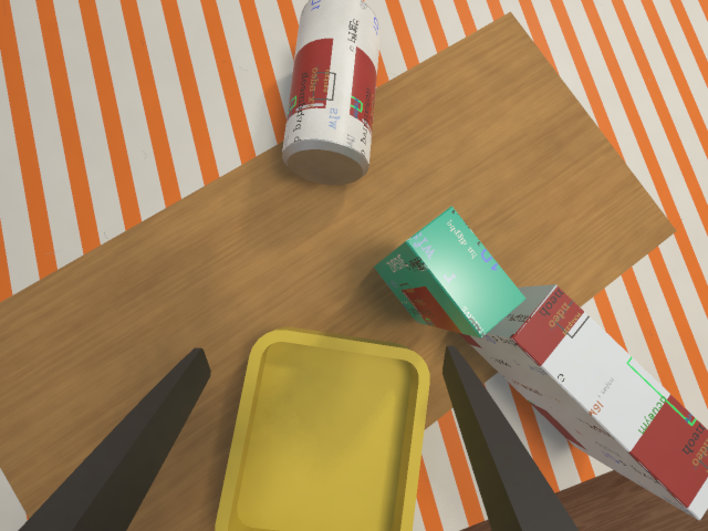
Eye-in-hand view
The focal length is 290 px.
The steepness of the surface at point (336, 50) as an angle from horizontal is 2°.
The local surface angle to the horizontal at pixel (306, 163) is 90°.
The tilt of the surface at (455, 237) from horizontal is 0°.
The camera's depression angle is 81°.
